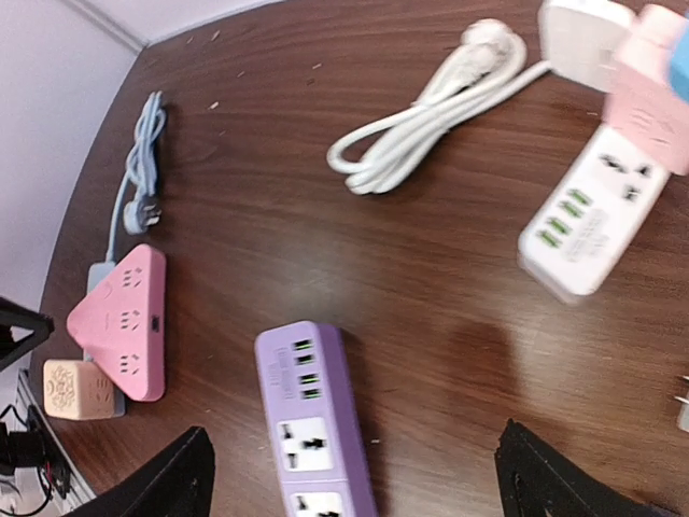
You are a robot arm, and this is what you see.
When a scanner sweeps this picture from top to bottom, does it reach the beige plug cube at (78, 390) later than the pink block at (644, 110)?
(A) yes
(B) no
(A) yes
Wedging a spacer between the beige plug cube at (78, 390) and the white power strip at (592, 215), should it be placed just left or right of the beige plug cube at (78, 390) in the image?
(A) right
(B) left
(A) right
If the arm on the image's left takes whichever of the two is further left, which does it take, the beige plug cube at (78, 390) or the pink block at (644, 110)?
(A) the beige plug cube
(B) the pink block
(A) the beige plug cube
Which way should the gripper drift, right or left, to bump into the pink block at (644, 110)?
(A) right
(B) left
(A) right
Sliding a ruler held flat across the picture from its top edge downward, which of the pink block at (644, 110) or the white power strip does the ruler reach first?
(A) the pink block
(B) the white power strip
(A) the pink block
